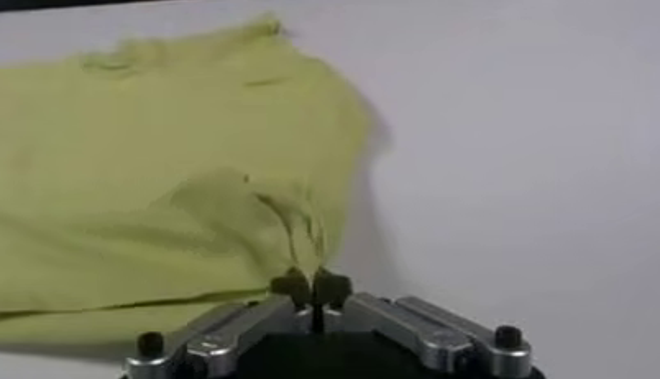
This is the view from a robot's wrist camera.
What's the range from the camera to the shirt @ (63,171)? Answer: About 13.8 inches
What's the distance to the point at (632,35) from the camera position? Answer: About 18.3 inches
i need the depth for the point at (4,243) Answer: About 11.5 inches
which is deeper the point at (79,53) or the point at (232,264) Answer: The point at (79,53)
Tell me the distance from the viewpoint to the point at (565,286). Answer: About 10.2 inches
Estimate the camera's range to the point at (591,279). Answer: About 10.3 inches
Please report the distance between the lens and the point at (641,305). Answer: About 9.8 inches
